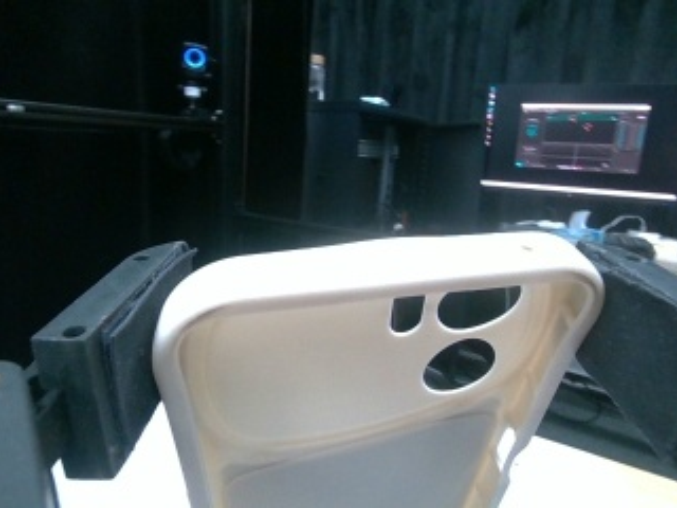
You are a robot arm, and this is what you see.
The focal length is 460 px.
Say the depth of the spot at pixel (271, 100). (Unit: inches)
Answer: approximately 62.5 in
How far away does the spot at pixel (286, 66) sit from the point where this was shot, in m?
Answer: approximately 1.534 m
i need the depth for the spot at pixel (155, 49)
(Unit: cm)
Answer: approximately 141.5 cm
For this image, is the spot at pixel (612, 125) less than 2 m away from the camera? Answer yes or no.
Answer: yes
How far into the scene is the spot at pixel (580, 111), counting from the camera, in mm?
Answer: approximately 1472 mm
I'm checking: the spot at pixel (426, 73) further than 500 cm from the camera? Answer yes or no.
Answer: no
